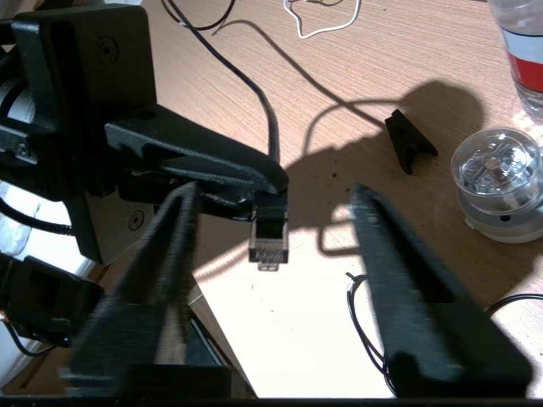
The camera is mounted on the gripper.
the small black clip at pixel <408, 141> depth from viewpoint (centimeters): 33.6
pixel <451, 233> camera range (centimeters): 30.6
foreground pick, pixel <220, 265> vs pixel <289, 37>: pixel <220, 265>
